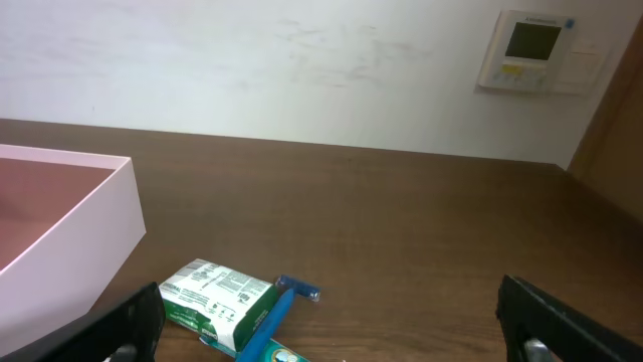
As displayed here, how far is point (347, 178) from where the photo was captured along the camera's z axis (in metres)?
0.525

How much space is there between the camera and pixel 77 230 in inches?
9.82

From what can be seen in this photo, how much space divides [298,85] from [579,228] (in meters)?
0.488

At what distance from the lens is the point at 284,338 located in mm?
266

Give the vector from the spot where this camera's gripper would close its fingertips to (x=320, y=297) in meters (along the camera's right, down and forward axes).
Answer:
(0.002, 0.076, 0.214)

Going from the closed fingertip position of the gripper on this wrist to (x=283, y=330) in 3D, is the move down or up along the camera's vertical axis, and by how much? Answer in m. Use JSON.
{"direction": "down", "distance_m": 0.091}

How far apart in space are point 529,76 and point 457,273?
16.67 inches

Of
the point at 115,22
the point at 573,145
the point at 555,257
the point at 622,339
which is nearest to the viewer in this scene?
the point at 622,339

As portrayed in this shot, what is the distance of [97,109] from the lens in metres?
0.577

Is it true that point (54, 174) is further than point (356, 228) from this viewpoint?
No

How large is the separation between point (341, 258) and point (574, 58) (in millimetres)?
560

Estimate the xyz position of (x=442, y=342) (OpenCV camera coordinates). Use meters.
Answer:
(0.107, 0.140, 0.280)

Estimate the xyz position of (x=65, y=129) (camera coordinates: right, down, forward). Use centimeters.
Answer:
(-44.3, -8.8, 56.5)

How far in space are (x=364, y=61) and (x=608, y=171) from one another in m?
0.509

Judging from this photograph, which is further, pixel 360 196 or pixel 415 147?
pixel 415 147

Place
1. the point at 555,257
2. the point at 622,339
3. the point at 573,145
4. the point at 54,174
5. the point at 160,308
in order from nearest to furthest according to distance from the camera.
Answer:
the point at 622,339, the point at 160,308, the point at 54,174, the point at 555,257, the point at 573,145

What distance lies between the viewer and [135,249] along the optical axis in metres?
0.336

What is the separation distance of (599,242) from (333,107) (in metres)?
0.448

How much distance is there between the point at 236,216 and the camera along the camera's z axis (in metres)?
0.404

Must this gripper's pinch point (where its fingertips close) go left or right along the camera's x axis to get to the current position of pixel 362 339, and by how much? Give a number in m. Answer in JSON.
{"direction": "right", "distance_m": 0.037}

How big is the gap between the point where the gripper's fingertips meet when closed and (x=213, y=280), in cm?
19.9

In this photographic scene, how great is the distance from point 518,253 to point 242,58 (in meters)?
0.501

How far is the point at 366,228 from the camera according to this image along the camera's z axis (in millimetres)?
413

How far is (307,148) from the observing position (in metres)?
0.606

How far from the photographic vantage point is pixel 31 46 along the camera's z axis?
1.717 ft

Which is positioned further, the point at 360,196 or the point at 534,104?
the point at 534,104

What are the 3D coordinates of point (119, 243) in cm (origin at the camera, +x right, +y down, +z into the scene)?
(-19.1, 6.1, 31.0)
